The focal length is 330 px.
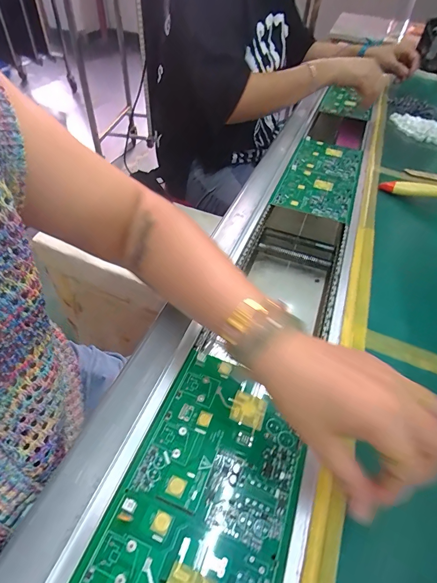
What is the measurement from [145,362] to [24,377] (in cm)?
10.0

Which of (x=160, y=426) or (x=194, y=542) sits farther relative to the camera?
(x=160, y=426)

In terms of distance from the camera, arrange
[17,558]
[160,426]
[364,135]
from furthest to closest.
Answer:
[364,135]
[160,426]
[17,558]

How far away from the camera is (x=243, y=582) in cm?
21.5

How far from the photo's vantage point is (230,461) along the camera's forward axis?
26.2 cm

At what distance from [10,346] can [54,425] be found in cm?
7.6

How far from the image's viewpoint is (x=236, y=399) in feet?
0.977

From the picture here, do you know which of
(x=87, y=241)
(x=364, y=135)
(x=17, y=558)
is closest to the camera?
(x=17, y=558)

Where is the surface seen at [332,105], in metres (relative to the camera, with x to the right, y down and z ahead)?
(0.287, -0.465, 0.834)

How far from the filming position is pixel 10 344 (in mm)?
245

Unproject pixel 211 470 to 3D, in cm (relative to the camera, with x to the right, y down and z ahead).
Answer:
(-0.5, 13.9, 25.8)

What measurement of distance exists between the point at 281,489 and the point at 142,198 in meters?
0.273

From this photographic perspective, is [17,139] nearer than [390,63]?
Yes

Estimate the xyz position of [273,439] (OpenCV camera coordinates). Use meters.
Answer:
(0.046, 0.123, 0.277)

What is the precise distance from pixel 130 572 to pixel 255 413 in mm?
139

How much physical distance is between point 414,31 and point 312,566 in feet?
5.841

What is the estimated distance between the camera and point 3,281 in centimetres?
23.0

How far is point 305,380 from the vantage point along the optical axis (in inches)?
7.96

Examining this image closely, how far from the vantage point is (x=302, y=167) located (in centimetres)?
60.6

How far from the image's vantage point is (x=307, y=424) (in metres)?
0.204

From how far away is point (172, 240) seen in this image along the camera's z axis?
0.977 feet

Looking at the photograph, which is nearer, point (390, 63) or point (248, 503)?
point (248, 503)

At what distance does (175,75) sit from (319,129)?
0.406 m
